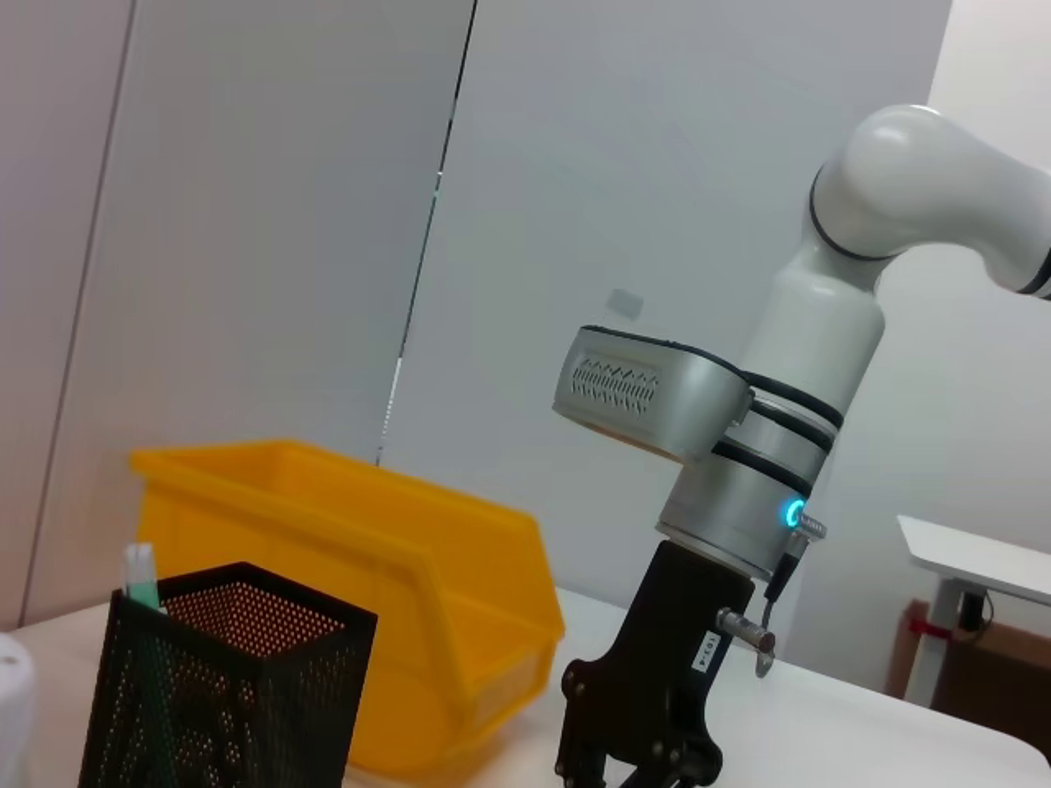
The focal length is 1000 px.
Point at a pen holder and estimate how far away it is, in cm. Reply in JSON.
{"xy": [232, 690], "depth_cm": 33.6}
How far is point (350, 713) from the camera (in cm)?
38.9
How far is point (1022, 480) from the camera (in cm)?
235.3
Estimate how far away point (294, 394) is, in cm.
77.0
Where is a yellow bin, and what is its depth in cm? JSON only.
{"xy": [450, 565], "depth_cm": 58.8}
